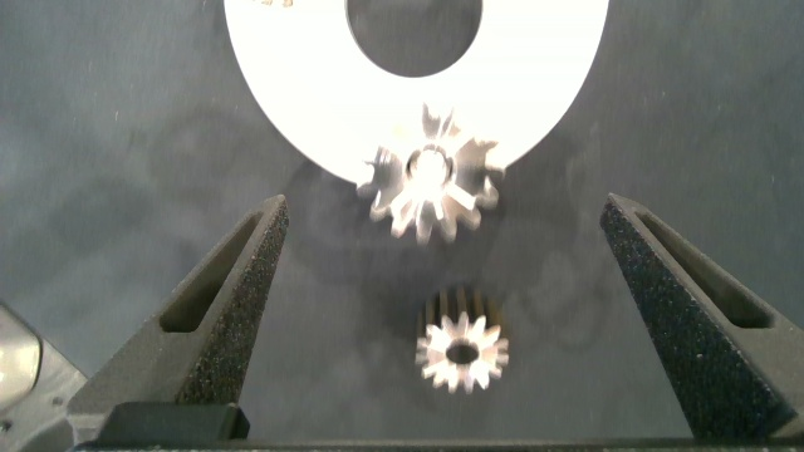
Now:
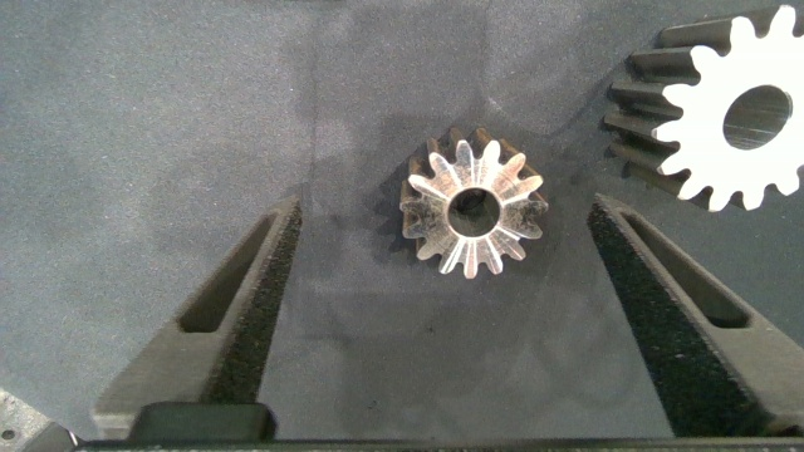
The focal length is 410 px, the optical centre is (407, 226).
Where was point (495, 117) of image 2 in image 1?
[488, 282]
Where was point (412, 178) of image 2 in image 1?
[429, 328]
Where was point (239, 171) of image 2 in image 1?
[310, 281]
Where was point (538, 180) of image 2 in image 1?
[505, 342]
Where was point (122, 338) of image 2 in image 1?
hidden
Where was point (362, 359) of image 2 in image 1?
[364, 410]
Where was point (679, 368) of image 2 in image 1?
on the gripper
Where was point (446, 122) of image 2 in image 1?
[455, 279]
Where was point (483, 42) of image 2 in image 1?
[489, 239]
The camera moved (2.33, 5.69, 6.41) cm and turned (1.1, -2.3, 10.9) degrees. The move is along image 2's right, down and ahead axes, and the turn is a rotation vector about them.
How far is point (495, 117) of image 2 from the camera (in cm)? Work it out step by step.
In image 1: (488, 282)
Lens distortion: small
Without the rotation = (488, 282) rotated by (-1.1, 2.3, -10.9) degrees = (515, 272)
Shift in y = 272 - 117 = 155 px
Pixels from centre = 272 - 226 = 46 px
Depth = (focal length × move down - pixels from centre × move ahead) / shift = (410 × 5.69 - 46 × 6.41) / 155 = (2332.9 - 294.86) / 155 = 2038.04 / 155 = 13.1 cm
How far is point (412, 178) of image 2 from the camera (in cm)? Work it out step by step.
In image 1: (429, 328)
Lens distortion: small
Without the rotation = (429, 328) rotated by (-1.1, 2.3, -10.9) degrees = (465, 329)
Shift in y = 329 - 178 = 151 px
Pixels from centre = 329 - 226 = 103 px
Depth = (focal length × move down - pixels from centre × move ahead) / shift = (410 × 5.69 - 103 × 6.41) / 151 = (2332.9 - 660.23) / 151 = 1672.67 / 151 = 11.1 cm
